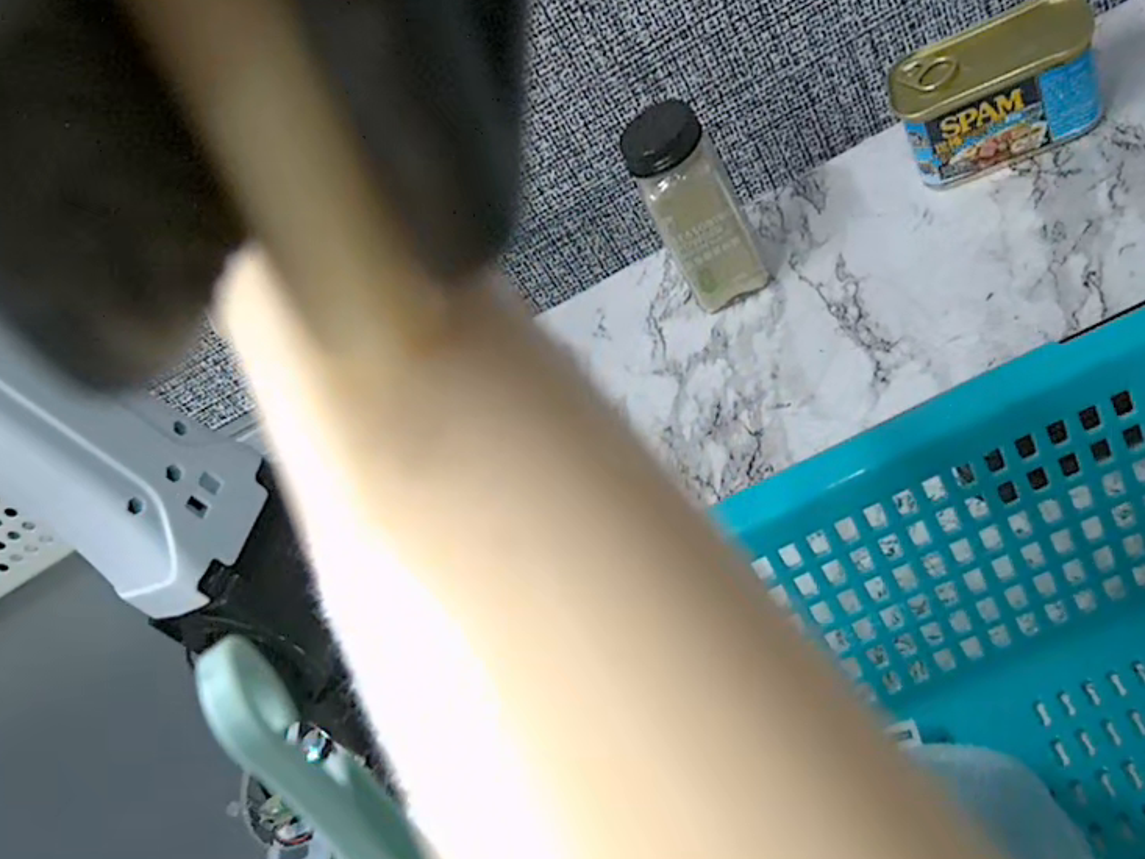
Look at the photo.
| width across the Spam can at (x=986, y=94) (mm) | 65 |
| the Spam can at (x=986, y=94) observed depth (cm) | 53 |
